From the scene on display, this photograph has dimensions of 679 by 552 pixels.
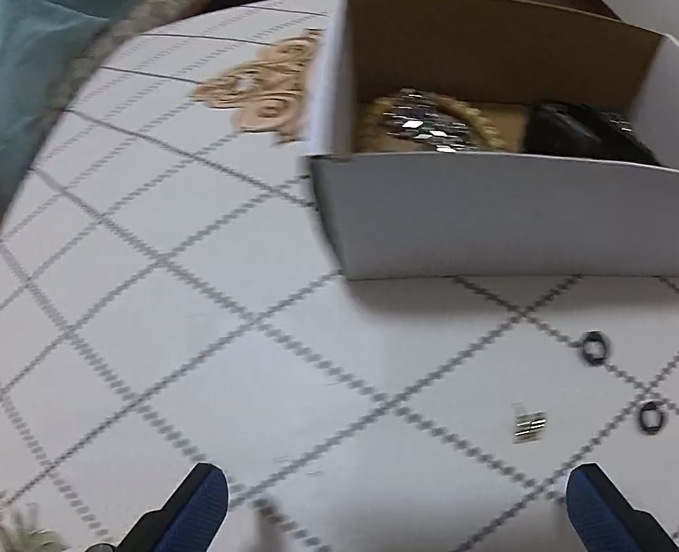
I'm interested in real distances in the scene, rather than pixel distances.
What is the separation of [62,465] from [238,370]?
10.3cm

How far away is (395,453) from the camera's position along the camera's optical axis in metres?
0.135

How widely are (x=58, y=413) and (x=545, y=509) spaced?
0.217 meters

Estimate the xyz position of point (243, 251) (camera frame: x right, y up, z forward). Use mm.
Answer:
(-43, 12, 185)

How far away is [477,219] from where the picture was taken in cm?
13.0

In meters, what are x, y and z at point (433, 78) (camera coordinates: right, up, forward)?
(0.047, 0.111, 0.206)

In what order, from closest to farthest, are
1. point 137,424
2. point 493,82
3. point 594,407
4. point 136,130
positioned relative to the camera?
point 594,407, point 137,424, point 493,82, point 136,130

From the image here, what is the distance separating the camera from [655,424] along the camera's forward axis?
122 mm

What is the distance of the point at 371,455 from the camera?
0.445ft

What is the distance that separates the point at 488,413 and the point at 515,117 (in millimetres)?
164

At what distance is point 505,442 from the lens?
0.131 m

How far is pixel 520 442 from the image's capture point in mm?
130

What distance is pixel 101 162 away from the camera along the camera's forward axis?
24.1 centimetres

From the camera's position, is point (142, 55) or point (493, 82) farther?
point (142, 55)

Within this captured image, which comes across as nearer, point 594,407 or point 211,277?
point 594,407

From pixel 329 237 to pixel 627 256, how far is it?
0.397 ft

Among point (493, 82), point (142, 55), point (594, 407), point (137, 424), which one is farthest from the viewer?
point (142, 55)

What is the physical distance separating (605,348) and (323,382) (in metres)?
0.115

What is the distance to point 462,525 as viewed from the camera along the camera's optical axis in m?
0.119

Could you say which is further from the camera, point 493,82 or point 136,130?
point 136,130

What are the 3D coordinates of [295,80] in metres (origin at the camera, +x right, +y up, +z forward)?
(-0.031, 0.128, 0.249)

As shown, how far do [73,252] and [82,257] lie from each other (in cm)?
1.0

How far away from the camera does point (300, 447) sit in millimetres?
140
